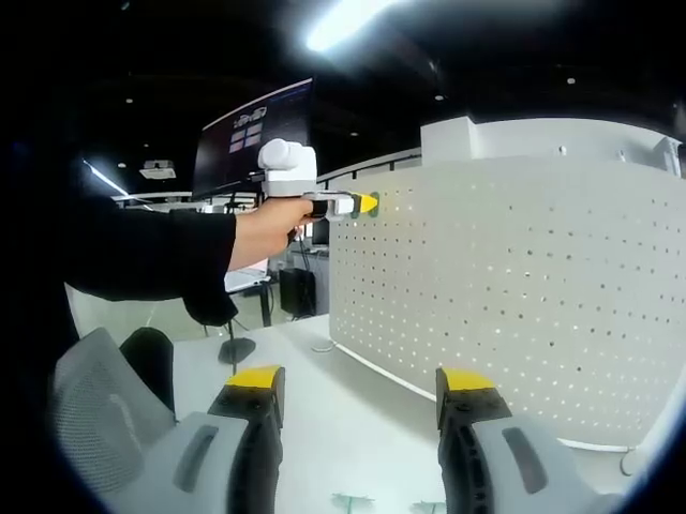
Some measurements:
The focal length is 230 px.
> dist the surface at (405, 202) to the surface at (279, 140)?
20.6 cm
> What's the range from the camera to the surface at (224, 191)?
68.9 cm
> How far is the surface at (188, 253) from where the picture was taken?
19.5 cm
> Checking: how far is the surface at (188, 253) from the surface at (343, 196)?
21.6 cm
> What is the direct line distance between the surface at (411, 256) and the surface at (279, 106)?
64.1 cm
